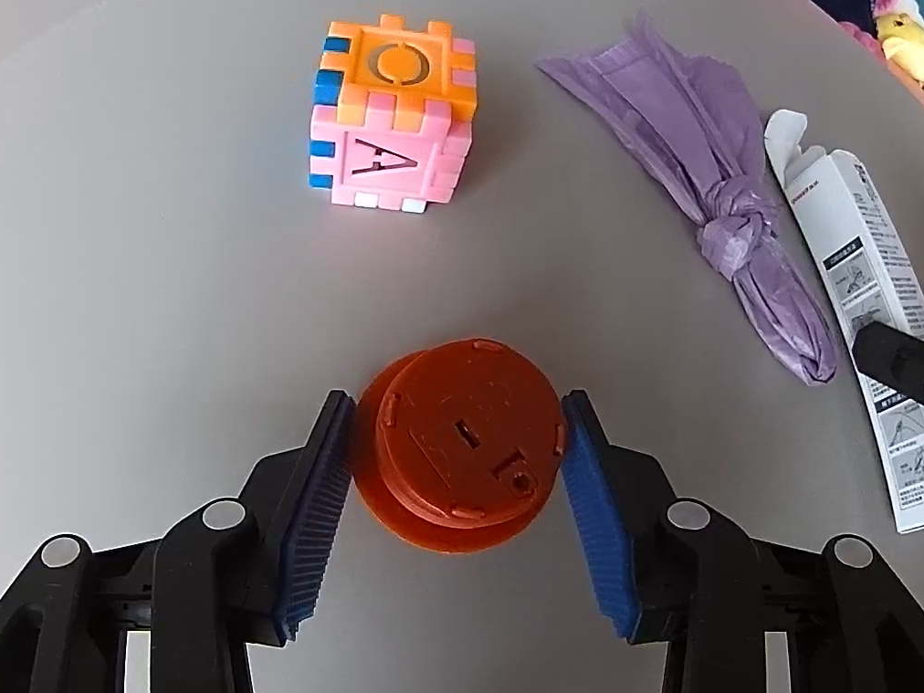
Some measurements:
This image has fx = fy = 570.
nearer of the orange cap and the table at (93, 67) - The orange cap
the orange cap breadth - 4.0cm
